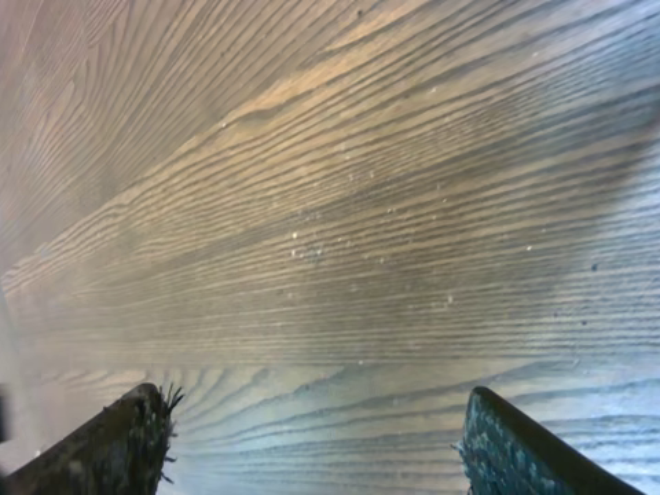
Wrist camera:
[request] How far does the surface at (x=2, y=301) sit from the surface at (x=433, y=189)?
a) 49.9 cm
b) 132.6 cm
c) 81.4 cm
d) 30.7 cm
[reply] c
[request] How far does the surface at (x=124, y=367) sit from the surface at (x=454, y=47)?
a) 74.9 cm
b) 43.3 cm
[reply] b
[request] How far does the surface at (x=373, y=381) sit from the surface at (x=85, y=310)?
a) 81.1 cm
b) 56.4 cm
c) 39.2 cm
[reply] c
